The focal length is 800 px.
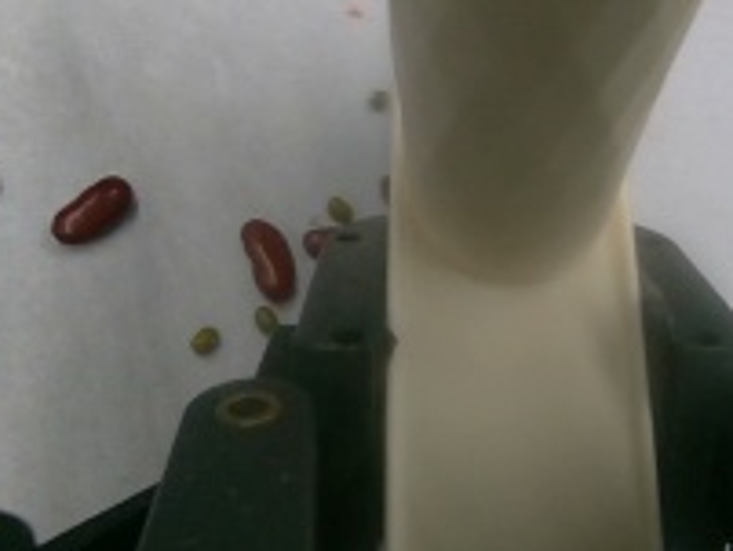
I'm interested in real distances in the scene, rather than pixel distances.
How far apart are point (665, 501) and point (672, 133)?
160mm

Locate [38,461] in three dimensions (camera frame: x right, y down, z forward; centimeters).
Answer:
(-5.2, 3.0, 13.1)

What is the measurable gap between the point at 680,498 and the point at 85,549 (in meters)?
0.056

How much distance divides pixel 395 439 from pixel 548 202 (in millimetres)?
29

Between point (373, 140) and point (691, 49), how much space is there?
0.387ft

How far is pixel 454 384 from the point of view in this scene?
8.2 centimetres

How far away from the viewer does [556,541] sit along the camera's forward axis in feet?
0.237

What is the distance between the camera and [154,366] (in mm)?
143

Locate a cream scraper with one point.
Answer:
(534, 191)

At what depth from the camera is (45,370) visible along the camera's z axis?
5.39 inches

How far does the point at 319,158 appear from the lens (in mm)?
172

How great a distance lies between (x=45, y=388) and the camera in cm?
13.6

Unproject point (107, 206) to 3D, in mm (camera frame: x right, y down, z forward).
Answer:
(-47, -13, 149)

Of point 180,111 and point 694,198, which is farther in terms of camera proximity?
point 694,198

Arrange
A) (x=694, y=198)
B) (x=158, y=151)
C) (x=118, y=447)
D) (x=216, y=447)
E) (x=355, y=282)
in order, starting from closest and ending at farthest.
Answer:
(x=216, y=447), (x=355, y=282), (x=118, y=447), (x=158, y=151), (x=694, y=198)

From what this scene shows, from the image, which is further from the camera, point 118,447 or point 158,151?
point 158,151

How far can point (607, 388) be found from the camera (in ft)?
0.263

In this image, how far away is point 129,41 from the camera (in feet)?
0.551
